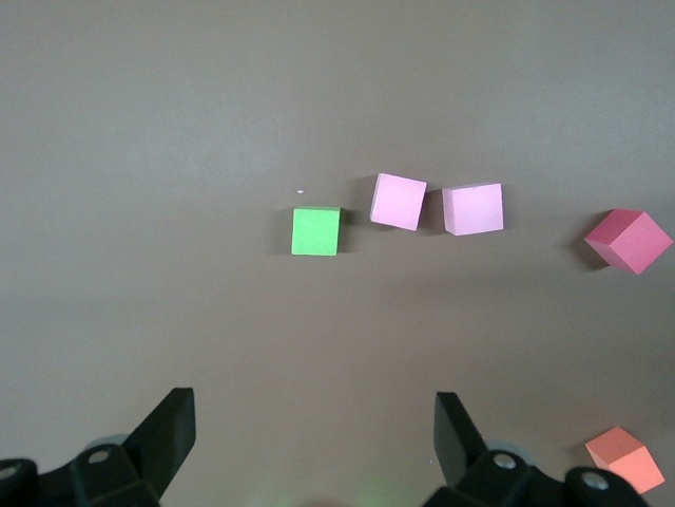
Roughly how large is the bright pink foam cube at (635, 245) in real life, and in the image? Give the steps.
Actual span ≈ 8.1 cm
Endpoints: (606, 218), (652, 261)
Span in pixels = √((652 − 606)² + (261 − 218)²) = 63 px
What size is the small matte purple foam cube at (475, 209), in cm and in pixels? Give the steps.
Actual span ≈ 7.3 cm
Endpoints: (444, 212), (502, 207)
Span in pixels = √((502 − 444)² + (212 − 207)²) = 58 px
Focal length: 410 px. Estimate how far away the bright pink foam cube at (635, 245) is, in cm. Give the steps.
Distance = focal length × actual span / span in pixels = 410 × 8.1 / 63 = 52.7 cm
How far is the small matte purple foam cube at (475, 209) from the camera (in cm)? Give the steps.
Distance = focal length × actual span / span in pixels = 410 × 7.3 / 58 = 51.6 cm
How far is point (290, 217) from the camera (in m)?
0.594
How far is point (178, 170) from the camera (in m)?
0.584
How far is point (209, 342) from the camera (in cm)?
63.3
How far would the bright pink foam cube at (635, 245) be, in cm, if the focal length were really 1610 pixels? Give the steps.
Distance = focal length × actual span / span in pixels = 1610 × 8.1 / 63 = 207.0 cm
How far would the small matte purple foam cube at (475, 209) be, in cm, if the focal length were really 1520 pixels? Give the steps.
Distance = focal length × actual span / span in pixels = 1520 × 7.3 / 58 = 191.3 cm
